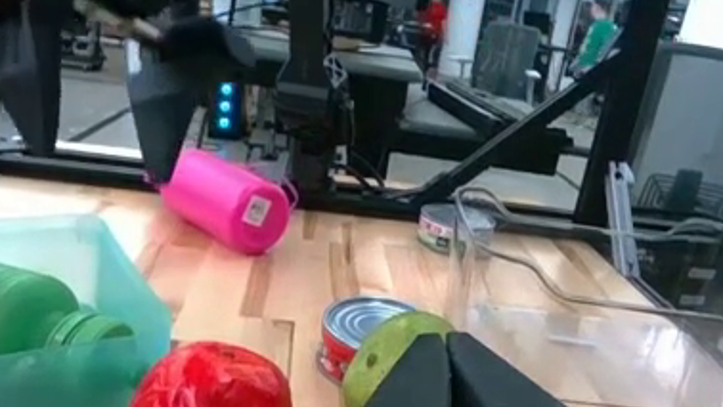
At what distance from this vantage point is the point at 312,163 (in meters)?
0.751

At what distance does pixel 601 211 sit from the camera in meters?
0.770

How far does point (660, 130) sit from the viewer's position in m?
1.926

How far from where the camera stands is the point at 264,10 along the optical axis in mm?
1208

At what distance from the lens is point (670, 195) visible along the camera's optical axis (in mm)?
1875

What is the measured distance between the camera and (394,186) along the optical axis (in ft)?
2.808

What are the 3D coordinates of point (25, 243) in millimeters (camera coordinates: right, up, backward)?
(-226, -28, -425)

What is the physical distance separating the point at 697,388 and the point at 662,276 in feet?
0.852

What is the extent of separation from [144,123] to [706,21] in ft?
14.818

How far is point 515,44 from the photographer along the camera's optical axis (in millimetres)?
3954

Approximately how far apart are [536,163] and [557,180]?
0.051m

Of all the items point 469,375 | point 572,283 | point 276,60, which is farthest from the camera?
point 276,60

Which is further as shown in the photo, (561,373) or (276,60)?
(276,60)

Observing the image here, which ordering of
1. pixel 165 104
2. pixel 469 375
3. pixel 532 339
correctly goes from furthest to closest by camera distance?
1. pixel 532 339
2. pixel 165 104
3. pixel 469 375

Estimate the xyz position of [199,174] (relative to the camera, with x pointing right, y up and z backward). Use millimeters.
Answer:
(-158, 27, -618)

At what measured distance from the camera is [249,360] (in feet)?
0.950

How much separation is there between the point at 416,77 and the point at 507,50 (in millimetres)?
3059

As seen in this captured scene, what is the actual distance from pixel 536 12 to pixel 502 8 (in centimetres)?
23.7

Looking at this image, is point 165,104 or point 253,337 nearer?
point 165,104

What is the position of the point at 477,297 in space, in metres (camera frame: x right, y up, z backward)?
(0.081, -0.065, -0.425)

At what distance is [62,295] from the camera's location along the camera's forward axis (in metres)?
0.340

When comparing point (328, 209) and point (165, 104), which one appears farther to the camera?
point (328, 209)

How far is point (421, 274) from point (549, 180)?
56.3 cm
